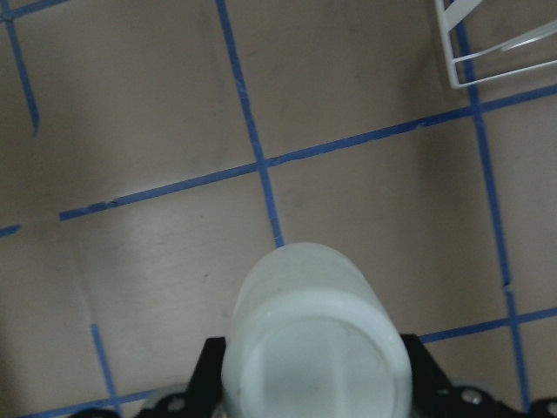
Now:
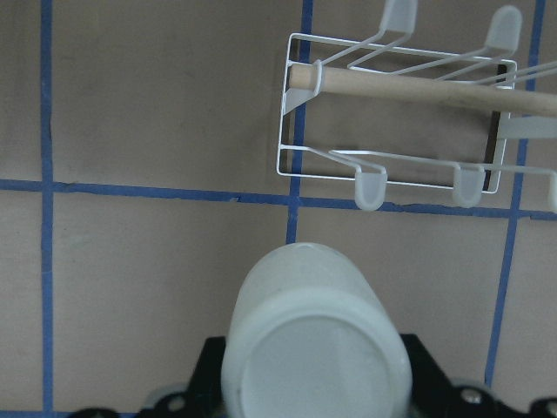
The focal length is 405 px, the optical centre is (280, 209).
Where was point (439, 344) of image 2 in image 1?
out of view
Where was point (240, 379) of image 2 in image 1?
moved
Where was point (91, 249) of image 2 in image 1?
[310, 207]
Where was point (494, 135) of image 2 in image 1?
out of view
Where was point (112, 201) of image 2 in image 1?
[316, 160]
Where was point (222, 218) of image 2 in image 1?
[414, 145]
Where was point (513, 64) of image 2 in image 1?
out of view
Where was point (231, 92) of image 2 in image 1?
[391, 32]
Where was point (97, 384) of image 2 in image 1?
hidden
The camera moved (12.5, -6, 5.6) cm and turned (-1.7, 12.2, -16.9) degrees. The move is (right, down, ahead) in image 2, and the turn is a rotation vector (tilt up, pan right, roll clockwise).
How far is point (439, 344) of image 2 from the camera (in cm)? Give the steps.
Match in image 1: out of view, so can't triangulate
Depth ≈ 44.8 cm
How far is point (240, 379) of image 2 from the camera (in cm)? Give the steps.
Match in image 1: it moved, so can't triangulate
Depth ≈ 13.4 cm
